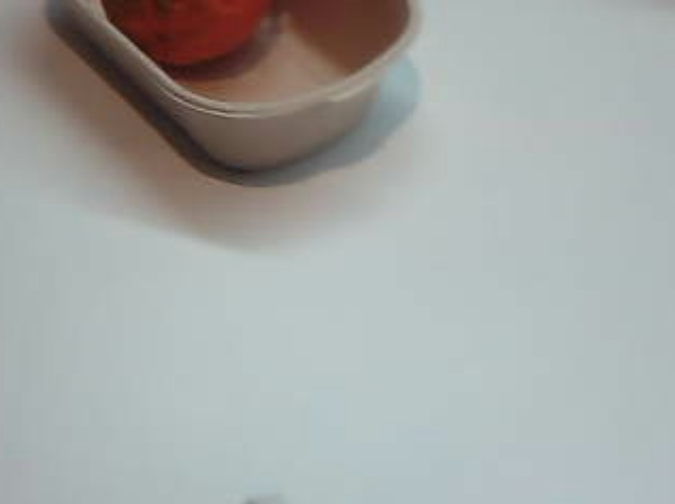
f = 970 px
<question>More than 20 cm between the camera and pixel [390, 498]? (Y/N)</question>
<answer>Y.</answer>
<question>In terms of distance to the camera, which is greater: pixel [531, 317] or pixel [469, 158]?</question>
<answer>Pixel [469, 158].</answer>
<question>Q: distance between pixel [382, 322] and pixel [239, 77]?</question>
<answer>14.4 cm.</answer>
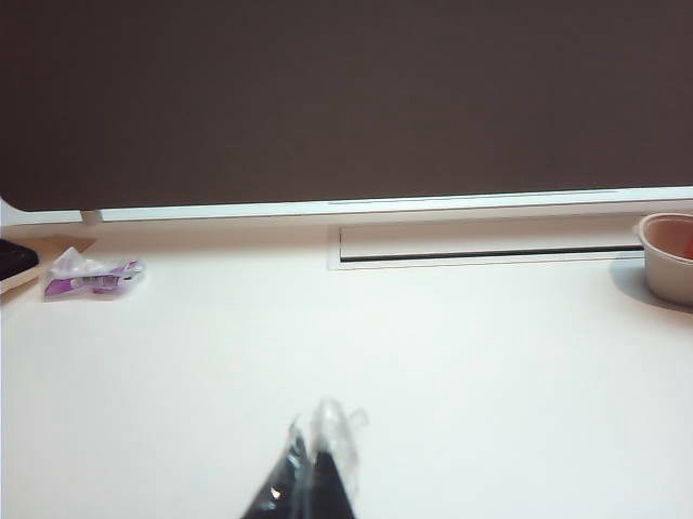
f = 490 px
<question>More than 90 cm between the camera and pixel [496, 225]? (Y/N)</question>
<answer>N.</answer>
<question>In terms of distance to the camera, which is greater: pixel [633, 226] or pixel [670, 430]?</question>
<answer>Pixel [633, 226].</answer>
<question>Q: distance between pixel [24, 336] and pixel [496, 225]?</question>
<answer>49.5 cm.</answer>
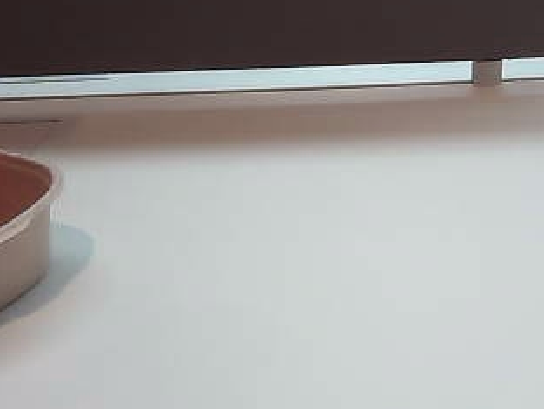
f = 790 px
<question>More than 90 cm between the camera and pixel [162, 277]? (Y/N)</question>
<answer>N.</answer>
<question>In terms of distance to the camera, which is greater: pixel [311, 213] or pixel [362, 30]?</question>
<answer>Pixel [362, 30].</answer>
<question>Q: distance between pixel [80, 380] and pixel [362, 30]?</question>
<answer>34.5 cm.</answer>
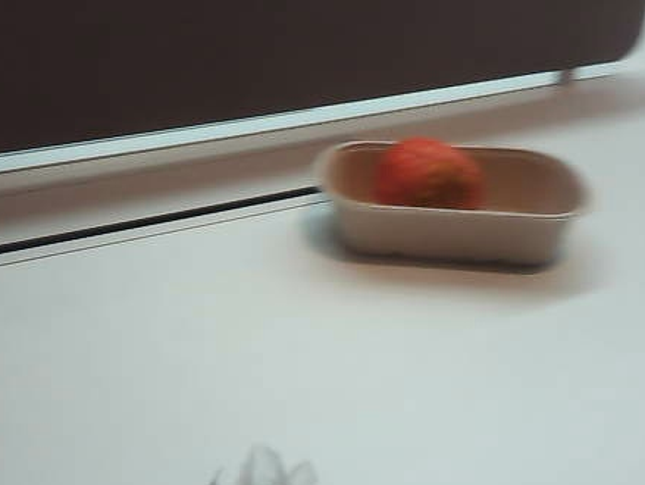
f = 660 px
<question>More than 100 cm between the camera and pixel [492, 216]? (Y/N)</question>
<answer>N.</answer>
<question>In terms of distance to the camera, which is greater: pixel [202, 384] or pixel [617, 6]?</question>
<answer>Pixel [617, 6].</answer>
<question>Q: distance between pixel [501, 121] and pixel [492, 216]?</question>
<answer>30.1 cm.</answer>
